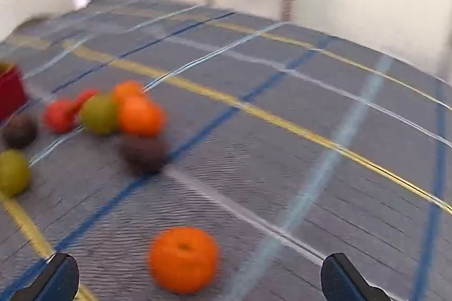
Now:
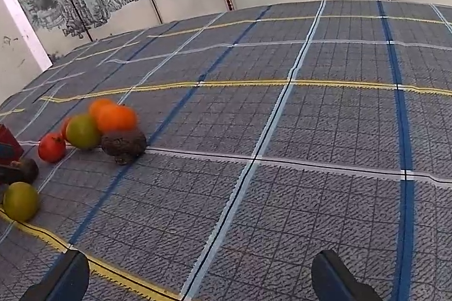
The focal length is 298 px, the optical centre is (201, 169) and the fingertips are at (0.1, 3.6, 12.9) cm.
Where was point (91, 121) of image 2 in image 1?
[112, 105]
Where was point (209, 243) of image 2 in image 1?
out of view
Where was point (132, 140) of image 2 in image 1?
[154, 154]
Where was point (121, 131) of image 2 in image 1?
[143, 139]
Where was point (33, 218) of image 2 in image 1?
[19, 196]
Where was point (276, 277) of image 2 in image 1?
out of view
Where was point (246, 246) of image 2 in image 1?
out of view
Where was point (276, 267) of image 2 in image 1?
out of view
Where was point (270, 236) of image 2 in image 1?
out of view
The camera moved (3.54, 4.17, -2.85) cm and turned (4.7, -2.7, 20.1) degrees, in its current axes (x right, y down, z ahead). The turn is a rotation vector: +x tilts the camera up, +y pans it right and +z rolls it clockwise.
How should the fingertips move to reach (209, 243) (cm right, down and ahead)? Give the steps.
In image 1: out of view, so can't triangulate
Depth ≈ 16.8 cm
Right of the camera = (x - centre x) × depth / focal length = (209 - 201) × 16.8 / 298 = 0.5 cm
Down from the camera = (y - centre y) × depth / focal length = (243 - 169) × 16.8 / 298 = 4.2 cm
From the fingertips = (right, down, depth) - fingertips = (0.5, 4.2, 16.8) - (0.1, 3.6, 12.9) = (0.4, 0.6, 3.9) cm
Between the fingers? no
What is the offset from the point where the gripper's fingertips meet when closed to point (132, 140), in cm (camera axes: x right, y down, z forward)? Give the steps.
In image 1: (154, 154)
Lens distortion: small
With the camera's turn undone = (154, 154) rotated by (-4.7, 2.7, -20.1) degrees = (170, 193)
Disparity in y = 193 - 140 = 53 px
Pixels from centre = 193 - 169 = 24 px
Depth = (focal length × move down - pixels from centre × move ahead) / disparity = (298 × 4.17 - 24 × (-2.85)) / 53 = (1242.66 - (-68.4)) / 53 = 1311.06 / 53 = 24.7 cm
Right of the camera = (x - centre x) × depth / focal length = (132 - 201) × 24.7 / 298 = -5.7 cm
Down from the camera = (y - centre y) × depth / focal length = (140 - 169) × 24.7 / 298 = -2.4 cm
From the fingertips = (right, down, depth) - fingertips = (-5.7, -2.4, 24.7) - (0.1, 3.6, 12.9) = (-5.8, -6.0, 11.8) cm
Between the fingers? no
